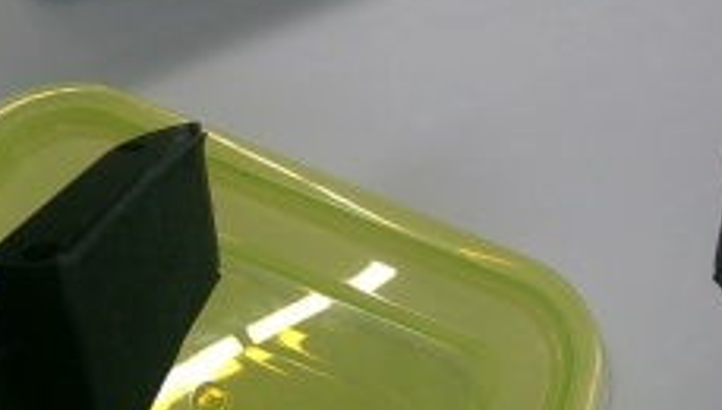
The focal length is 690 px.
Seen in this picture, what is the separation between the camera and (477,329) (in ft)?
0.503

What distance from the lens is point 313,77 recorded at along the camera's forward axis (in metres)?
0.234

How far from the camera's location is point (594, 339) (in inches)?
5.89

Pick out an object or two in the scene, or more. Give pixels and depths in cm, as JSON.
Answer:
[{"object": "green lid", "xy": [386, 405], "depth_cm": 18.5}]

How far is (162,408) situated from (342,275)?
6.2cm

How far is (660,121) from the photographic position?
0.795 ft

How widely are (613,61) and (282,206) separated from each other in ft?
0.516

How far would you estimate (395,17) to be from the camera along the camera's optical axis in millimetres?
251

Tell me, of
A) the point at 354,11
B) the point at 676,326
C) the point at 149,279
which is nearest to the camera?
the point at 149,279

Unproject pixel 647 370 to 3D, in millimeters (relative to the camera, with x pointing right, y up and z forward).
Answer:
(86, -49, 198)

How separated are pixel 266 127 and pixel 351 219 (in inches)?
2.94

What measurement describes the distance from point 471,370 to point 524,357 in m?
0.044

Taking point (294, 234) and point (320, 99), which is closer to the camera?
point (294, 234)

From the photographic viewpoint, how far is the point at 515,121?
0.235 meters

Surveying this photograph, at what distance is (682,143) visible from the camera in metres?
0.239

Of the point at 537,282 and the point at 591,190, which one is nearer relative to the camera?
the point at 537,282

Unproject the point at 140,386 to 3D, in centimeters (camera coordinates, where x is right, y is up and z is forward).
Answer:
(-2.6, -2.2, 8.6)

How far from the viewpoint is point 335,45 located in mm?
241
